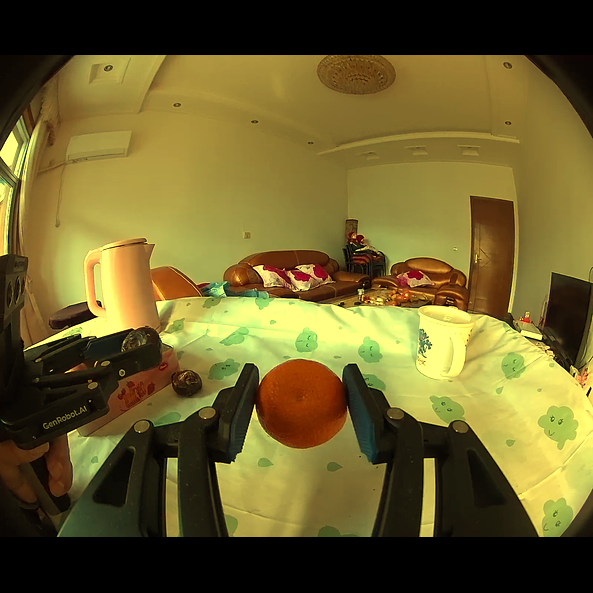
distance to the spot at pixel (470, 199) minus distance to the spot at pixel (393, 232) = -116 centimeters
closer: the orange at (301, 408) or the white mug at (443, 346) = The orange
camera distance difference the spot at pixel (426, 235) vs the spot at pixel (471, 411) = 336 centimeters
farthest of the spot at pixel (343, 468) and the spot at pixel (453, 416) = The spot at pixel (453, 416)
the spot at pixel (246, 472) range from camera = 16 centimeters
